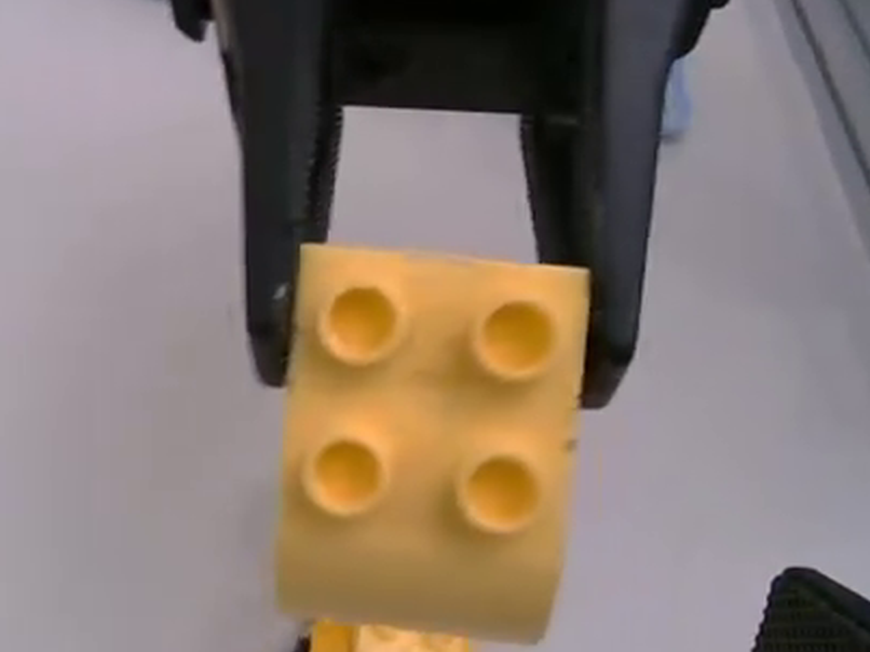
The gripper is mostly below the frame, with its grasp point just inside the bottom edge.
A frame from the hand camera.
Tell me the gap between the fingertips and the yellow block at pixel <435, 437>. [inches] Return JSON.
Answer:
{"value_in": 0.9}
